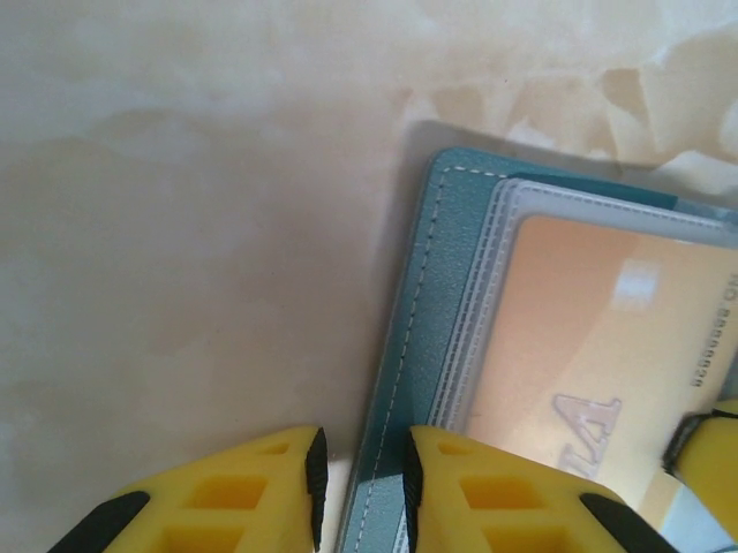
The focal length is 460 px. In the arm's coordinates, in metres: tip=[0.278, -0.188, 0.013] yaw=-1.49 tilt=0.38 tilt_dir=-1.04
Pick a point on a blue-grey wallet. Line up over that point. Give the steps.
Blue-grey wallet: pixel (444, 289)
Going straight down, the gripper lands at: (365, 445)
Offset right in the picture ≈ 0.014 m
Offset up in the picture ≈ 0.034 m
Picture right, in the arm's axes = (cos(yaw), sin(yaw)) = (cos(-1.49), sin(-1.49)) = (0.081, -0.997)
Picture up, in the arm's axes = (-sin(yaw), cos(yaw)) = (0.997, 0.081)
Move = offset right × picture right + offset up × picture up = 0.014 × (0.081, -0.997) + 0.034 × (0.997, 0.081) = (0.035, -0.011) m
New position = tip + move = (0.278, -0.188) + (0.035, -0.011) = (0.313, -0.199) m
Length of the move = √(0.035² + (-0.011)²) = 0.037 m
Lined up to begin with (within 0.02 m)? 0.037 ≥ 0.02, so no
